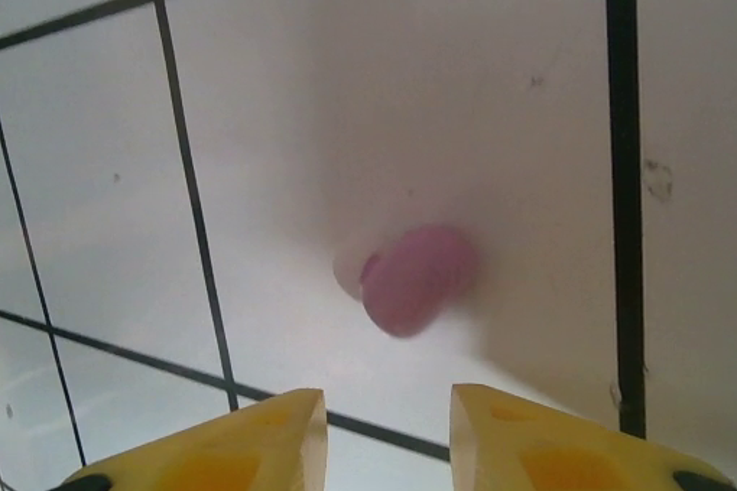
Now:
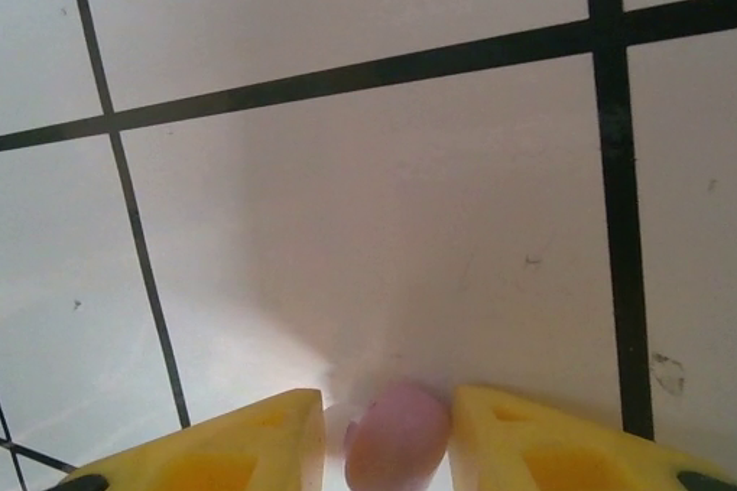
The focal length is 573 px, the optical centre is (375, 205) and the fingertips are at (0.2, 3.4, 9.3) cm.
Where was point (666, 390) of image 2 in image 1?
[655, 197]
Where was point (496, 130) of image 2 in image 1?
out of view
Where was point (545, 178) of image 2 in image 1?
out of view
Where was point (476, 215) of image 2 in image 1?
[487, 42]
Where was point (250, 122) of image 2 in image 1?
out of view
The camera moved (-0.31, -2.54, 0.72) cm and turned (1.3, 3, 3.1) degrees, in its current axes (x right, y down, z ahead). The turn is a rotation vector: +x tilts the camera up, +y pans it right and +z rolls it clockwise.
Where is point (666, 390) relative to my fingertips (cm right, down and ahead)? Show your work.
In image 1: (655, 197)
Lens distortion: small
Corrected for the turn = (655, 197) rotated by (-1.3, -3, -3.1) degrees = (618, 196)
Shift in y = 196 - 390 = -194 px
Pixels from centre = 196 - 205 = -9 px
Depth = (focal length * move down - pixels from centre * move ahead) / shift = (573 * (-2.54) - (-9) * 0.72) / (-194) = (-1455.42 - (-6.48)) / (-194) = -1448.94 / (-194) = 7.5 cm
Right of the camera = (x - centre x) * depth / focal length = (666 - 375) * 7.5 / 573 = 3.8 cm
Down from the camera = (y - centre y) * depth / focal length = (390 - 205) * 7.5 / 573 = 2.4 cm
From the fingertips = (right, down, depth) - fingertips = (3.8, 2.4, 7.5) - (0.2, 3.4, 9.3) = (3.6, -1.0, -1.8) cm
If I closed now, would that point be between the fingertips? maybe
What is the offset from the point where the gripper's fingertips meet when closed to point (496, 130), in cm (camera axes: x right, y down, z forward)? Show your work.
In image 1: out of view, so can't triangulate
Depth ~ 7.8 cm
Right of the camera = (x - centre x) * depth / focal length = (496 - 375) * 7.8 / 573 = 1.6 cm
Down from the camera = (y - centre y) * depth / focal length = (130 - 205) * 7.8 / 573 = -1.0 cm
From the fingertips = (right, down, depth) - fingertips = (1.6, -1.0, 7.8) - (0.2, 3.4, 9.3) = (1.4, -4.4, -1.5) cm
If I closed now, would that point be between the fingertips? no
